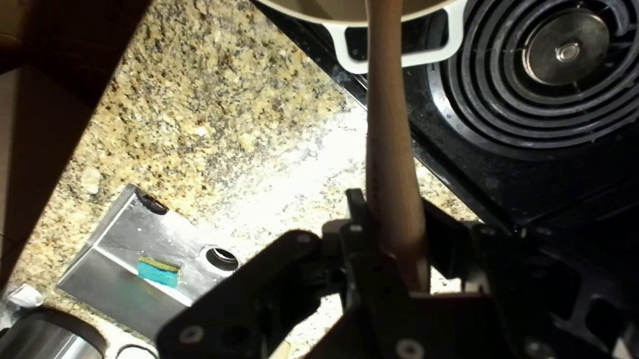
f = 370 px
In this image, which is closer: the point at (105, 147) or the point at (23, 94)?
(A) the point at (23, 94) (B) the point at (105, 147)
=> B
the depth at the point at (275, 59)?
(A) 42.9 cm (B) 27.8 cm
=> A
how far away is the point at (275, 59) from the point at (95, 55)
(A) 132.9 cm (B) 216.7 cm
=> A
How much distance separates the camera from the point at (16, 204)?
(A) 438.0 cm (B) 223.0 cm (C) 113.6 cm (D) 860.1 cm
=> C
